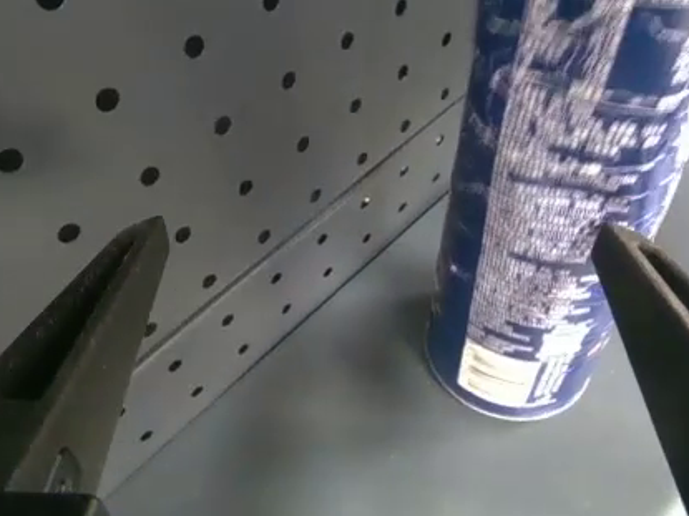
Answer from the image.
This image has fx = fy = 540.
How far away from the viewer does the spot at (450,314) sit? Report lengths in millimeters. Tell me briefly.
Maybe 194 mm.
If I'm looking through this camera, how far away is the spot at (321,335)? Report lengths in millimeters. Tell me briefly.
Around 239 mm.
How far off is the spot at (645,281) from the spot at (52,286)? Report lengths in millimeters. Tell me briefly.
approx 136 mm
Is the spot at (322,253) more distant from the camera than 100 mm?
yep
